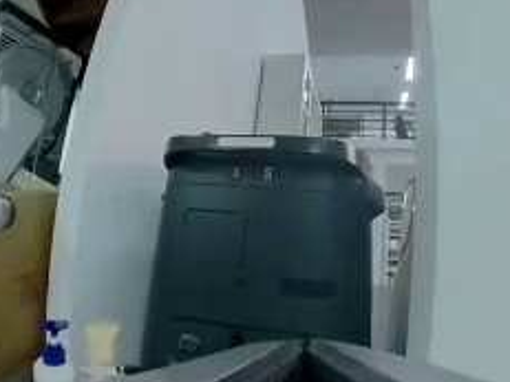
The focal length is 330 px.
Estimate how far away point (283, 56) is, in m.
2.089
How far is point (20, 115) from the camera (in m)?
1.303
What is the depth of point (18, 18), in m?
1.239
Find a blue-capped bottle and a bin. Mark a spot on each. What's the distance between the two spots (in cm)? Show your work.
Blue-capped bottle: at (51, 354), depth ≈ 35.1 cm
Bin: at (257, 246), depth ≈ 73.3 cm
Difference across the image ≈ 24.4 cm
Depth difference = 73.3 - 35.1 = 38.2 cm
Total distance = √(difference across the image² + depth difference²) = √(24.4² + 38.2²) = 45.3 cm
